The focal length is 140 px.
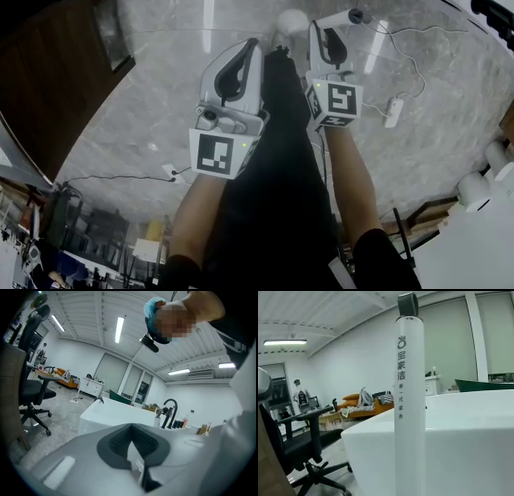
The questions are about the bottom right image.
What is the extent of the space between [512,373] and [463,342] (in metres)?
1.221

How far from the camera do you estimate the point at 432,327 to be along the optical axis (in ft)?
10.148

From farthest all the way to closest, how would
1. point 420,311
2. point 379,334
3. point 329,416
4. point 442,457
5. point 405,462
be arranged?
point 379,334
point 420,311
point 329,416
point 442,457
point 405,462

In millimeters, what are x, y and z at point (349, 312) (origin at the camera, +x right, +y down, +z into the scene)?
(-949, -2048, 3538)

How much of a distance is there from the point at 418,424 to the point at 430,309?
3694 millimetres

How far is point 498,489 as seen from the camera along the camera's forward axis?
15.0cm

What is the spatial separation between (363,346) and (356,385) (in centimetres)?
112.3

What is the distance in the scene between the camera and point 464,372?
2801 millimetres

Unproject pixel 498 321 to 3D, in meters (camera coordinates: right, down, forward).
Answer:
(2.158, -1.620, 2.298)

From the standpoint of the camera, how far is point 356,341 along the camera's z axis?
414.6 cm

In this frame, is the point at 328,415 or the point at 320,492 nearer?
the point at 320,492

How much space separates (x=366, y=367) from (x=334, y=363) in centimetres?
132.5

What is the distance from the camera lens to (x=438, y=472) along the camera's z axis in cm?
21.2

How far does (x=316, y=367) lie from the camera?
530.5 cm

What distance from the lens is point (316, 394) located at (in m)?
5.294

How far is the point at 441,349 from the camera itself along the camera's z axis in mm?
3036

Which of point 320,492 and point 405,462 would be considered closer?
point 405,462

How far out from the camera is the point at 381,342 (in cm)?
373.7

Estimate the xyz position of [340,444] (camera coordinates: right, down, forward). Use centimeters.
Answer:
(-70.3, 73.9, 202.1)

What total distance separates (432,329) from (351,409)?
2.758m

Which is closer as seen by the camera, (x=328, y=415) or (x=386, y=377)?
(x=328, y=415)

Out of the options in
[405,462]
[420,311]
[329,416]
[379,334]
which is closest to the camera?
[405,462]

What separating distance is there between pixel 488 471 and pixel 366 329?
14.052ft
